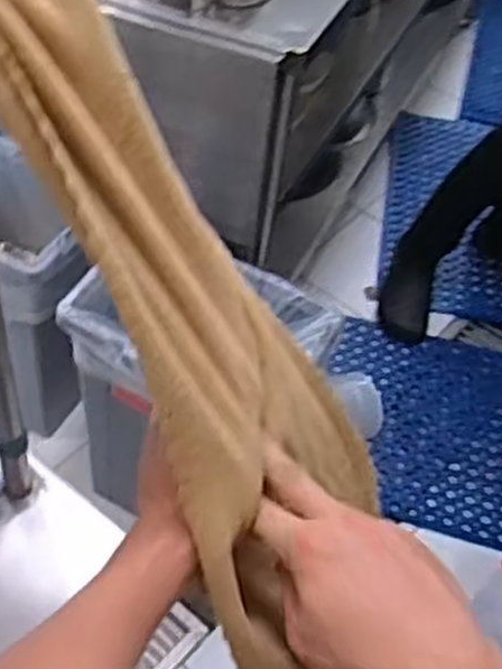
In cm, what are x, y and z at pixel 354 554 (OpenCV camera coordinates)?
(5.0, 11.0, 43.9)

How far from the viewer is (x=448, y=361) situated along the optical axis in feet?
6.846

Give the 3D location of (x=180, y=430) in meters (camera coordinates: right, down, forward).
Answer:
(-0.037, 0.049, 0.439)

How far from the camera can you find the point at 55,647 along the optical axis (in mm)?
408

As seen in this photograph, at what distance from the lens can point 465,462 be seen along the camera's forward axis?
190.9 cm

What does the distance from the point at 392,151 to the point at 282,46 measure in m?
1.317

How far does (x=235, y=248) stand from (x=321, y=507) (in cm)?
108.3

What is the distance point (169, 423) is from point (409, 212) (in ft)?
6.534

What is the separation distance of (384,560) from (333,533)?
0.090 ft

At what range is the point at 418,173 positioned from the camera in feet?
8.038

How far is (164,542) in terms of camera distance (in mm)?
459

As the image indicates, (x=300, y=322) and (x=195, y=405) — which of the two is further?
(x=300, y=322)

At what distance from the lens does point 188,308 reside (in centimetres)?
44.5

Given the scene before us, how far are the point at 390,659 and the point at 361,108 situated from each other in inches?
75.58

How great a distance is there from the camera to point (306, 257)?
2.014 m

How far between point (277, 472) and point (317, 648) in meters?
0.099

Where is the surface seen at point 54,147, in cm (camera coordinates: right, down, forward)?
(-8.9, -8.4, 38.2)

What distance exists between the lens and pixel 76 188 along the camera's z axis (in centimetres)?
38.8

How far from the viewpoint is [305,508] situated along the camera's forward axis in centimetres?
47.6
